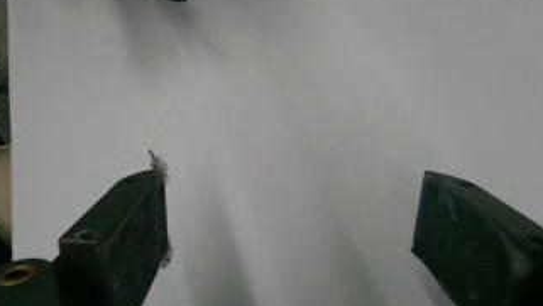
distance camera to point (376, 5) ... 19.5cm
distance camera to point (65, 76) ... 18.2cm
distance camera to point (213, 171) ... 14.7cm
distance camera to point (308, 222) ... 13.3cm
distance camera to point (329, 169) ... 14.4cm
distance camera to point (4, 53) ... 121.0cm
